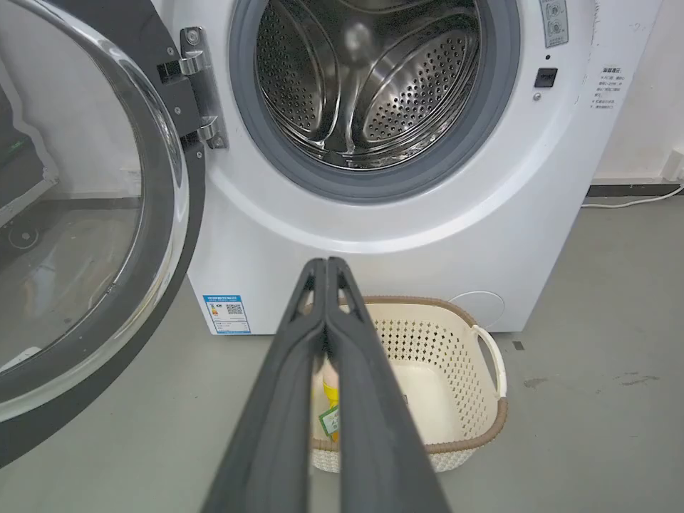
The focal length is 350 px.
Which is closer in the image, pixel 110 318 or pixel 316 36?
pixel 110 318

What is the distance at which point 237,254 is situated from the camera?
1.812ft

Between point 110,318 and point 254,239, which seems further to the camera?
point 254,239

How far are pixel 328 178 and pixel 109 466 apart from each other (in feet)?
1.87

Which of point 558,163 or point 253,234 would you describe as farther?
point 253,234

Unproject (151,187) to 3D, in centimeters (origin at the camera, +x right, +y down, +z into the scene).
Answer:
(-18.5, -6.6, 32.6)

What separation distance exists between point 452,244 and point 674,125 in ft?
3.10

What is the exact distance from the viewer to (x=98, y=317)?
12.87 inches

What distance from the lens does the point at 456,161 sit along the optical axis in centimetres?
47.3

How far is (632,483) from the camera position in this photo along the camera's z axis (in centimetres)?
49.9

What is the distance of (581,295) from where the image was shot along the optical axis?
2.582 feet

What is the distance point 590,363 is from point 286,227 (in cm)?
61.6

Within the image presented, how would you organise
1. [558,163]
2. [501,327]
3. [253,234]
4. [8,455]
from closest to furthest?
[8,455]
[558,163]
[253,234]
[501,327]

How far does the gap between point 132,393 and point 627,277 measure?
1.11 m

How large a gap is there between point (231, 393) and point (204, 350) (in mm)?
124

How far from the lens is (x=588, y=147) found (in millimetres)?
436

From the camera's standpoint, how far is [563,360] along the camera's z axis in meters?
0.66

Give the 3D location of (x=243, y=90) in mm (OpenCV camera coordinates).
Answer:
(-123, -204, 415)

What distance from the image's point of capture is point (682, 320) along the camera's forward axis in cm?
71.7

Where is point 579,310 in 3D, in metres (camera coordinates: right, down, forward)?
(0.510, 0.116, 0.752)

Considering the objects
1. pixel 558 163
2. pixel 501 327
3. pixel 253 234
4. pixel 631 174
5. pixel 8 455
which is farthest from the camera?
pixel 631 174

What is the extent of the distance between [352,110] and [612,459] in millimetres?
789

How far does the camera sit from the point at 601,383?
621 mm
